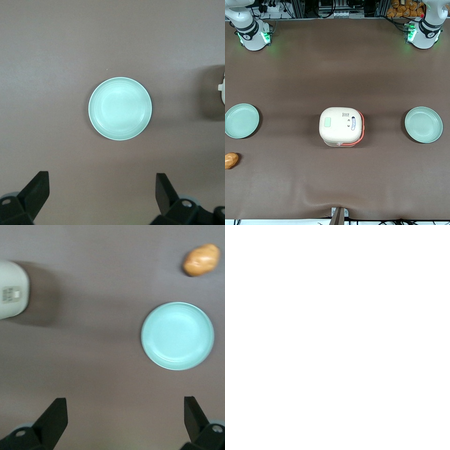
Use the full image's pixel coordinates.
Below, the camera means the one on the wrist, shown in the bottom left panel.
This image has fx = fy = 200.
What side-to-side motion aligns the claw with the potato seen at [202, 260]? Right by 16.0 cm
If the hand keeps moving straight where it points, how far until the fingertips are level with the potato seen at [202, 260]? Roughly 35.3 cm
